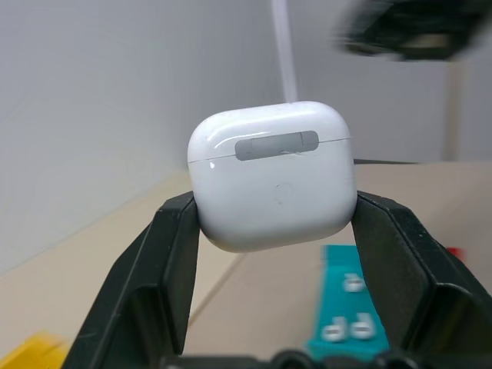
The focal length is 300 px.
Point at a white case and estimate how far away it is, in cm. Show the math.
Location: (270, 167)
Opposite edges: (193, 188), (352, 163)
Size in the image = √((352 - 193)² + (188 - 163)²) = 161 px
Actual size ≈ 4.8 cm
Depth = focal length × actual size / size in the image = 300 × 4.8 / 161 = 8.9 cm
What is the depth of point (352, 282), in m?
0.311
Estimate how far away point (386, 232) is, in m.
0.076
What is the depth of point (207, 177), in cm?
8.7
